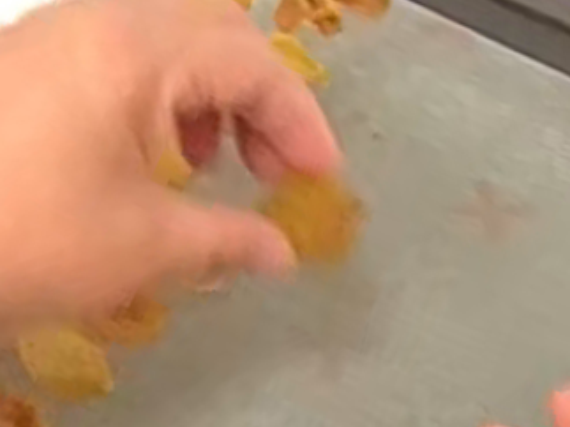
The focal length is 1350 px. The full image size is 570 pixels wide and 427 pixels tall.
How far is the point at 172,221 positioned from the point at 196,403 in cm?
12.2

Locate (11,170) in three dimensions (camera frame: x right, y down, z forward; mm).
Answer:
(-60, -9, 296)

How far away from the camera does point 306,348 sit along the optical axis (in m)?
0.446

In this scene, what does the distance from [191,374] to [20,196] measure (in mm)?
159

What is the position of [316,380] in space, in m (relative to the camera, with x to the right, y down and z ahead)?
(0.010, 0.054, 0.436)

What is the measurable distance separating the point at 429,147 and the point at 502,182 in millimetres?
34

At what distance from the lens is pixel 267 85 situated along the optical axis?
1.098 feet

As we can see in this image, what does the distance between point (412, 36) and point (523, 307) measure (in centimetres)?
16.7

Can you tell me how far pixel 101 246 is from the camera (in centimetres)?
30.9

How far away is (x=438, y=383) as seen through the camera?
0.429 m

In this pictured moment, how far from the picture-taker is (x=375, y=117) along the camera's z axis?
0.530m

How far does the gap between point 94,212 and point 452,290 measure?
183 mm

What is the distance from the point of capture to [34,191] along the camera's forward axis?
29.6 centimetres

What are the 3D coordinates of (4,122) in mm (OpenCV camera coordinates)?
(-62, -20, 300)

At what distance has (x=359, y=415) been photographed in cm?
42.3

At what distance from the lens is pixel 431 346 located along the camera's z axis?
0.440m

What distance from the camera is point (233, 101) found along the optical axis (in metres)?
0.328
